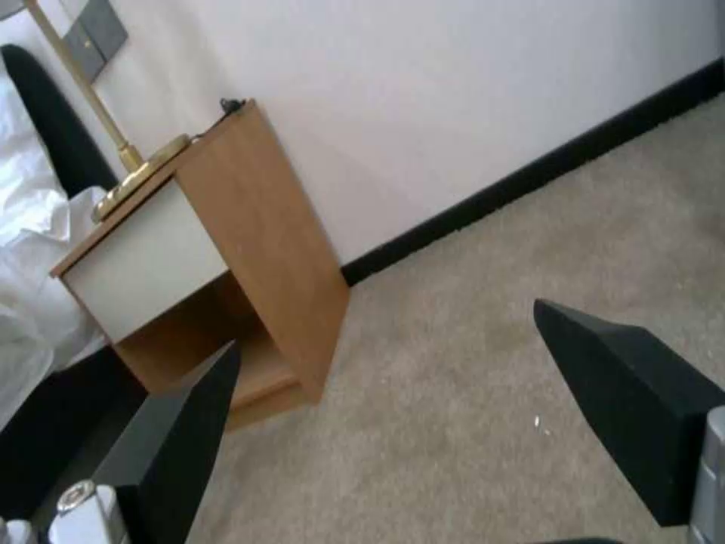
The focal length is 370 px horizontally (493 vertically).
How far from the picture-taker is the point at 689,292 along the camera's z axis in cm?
45.0

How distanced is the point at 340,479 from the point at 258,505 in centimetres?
17.5

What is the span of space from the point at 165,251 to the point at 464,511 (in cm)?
58.2

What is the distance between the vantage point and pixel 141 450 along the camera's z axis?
89 mm

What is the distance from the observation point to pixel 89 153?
99.2cm

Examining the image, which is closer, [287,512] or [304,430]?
[287,512]

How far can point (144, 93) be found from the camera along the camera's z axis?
0.919 meters

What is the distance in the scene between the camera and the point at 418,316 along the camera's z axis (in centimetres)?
74.9

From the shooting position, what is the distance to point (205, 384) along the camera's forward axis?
0.109m

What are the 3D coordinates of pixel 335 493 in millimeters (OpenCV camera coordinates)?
(-43, 263, 578)

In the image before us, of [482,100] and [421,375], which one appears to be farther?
[482,100]

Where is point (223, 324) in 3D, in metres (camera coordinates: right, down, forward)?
(-0.405, 0.122, 1.072)

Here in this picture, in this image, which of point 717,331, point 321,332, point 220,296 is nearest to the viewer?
point 717,331

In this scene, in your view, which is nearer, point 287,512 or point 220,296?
point 287,512

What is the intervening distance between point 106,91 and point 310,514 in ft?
3.028

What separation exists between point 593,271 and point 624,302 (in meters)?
0.073

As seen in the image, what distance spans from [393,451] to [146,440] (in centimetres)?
51.4

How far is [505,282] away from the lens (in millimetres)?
664

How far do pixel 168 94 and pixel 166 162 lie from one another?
0.268m

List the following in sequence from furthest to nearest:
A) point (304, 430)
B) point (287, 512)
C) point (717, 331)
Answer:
point (304, 430)
point (287, 512)
point (717, 331)

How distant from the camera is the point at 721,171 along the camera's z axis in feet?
1.785

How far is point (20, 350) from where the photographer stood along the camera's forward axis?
658 millimetres

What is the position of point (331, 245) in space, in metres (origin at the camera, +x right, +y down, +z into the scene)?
(-0.081, -0.045, 0.970)
